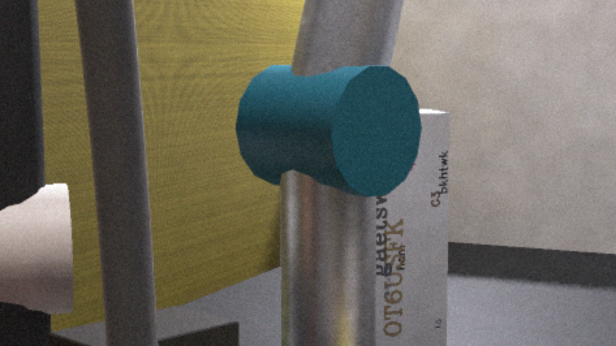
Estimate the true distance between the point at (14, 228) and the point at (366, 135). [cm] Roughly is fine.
About 19 cm.

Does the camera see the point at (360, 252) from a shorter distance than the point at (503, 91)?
Yes.

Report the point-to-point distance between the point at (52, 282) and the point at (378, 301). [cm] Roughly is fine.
About 26 cm.

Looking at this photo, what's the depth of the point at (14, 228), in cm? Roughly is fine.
About 57 cm.

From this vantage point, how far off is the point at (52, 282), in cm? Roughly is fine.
About 58 cm.

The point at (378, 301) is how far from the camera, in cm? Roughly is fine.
About 77 cm.

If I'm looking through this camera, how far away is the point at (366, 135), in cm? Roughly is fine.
About 56 cm.

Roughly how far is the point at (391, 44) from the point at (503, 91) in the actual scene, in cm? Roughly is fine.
About 67 cm.

